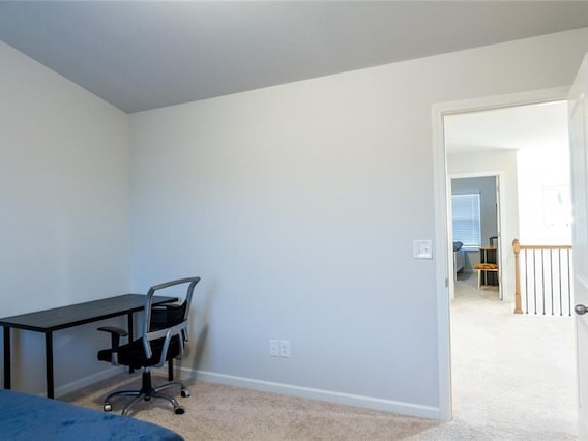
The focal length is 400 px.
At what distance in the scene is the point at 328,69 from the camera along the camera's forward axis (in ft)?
8.93

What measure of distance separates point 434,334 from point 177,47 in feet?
8.17

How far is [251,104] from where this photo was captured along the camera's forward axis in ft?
10.2

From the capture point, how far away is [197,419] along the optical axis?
2556 mm

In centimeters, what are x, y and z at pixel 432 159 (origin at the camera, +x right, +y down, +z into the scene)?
(88, -38, 250)

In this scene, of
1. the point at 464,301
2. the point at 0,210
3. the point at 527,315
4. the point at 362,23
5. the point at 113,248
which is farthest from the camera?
the point at 464,301

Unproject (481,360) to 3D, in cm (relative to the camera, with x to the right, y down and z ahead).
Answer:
(169, 126, 355)

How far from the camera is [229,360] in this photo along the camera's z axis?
3.17m

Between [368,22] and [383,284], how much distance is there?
1603mm

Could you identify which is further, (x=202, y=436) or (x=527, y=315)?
(x=527, y=315)

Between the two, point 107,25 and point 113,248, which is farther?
point 113,248

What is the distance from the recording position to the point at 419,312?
254 centimetres

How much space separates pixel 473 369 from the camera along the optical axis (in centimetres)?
336

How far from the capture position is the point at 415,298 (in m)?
2.55

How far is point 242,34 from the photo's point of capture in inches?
96.0

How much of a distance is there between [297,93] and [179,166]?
3.99 ft

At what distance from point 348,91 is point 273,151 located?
2.30ft

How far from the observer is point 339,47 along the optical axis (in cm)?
247

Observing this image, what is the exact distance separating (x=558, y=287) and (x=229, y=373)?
15.3 feet

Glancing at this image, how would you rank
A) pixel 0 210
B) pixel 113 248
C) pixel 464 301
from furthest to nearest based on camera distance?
pixel 464 301
pixel 113 248
pixel 0 210

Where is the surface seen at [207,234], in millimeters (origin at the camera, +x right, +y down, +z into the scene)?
(-713, 115, 3275)

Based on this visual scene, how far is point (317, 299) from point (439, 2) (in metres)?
1.96

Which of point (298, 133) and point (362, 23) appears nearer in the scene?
point (362, 23)
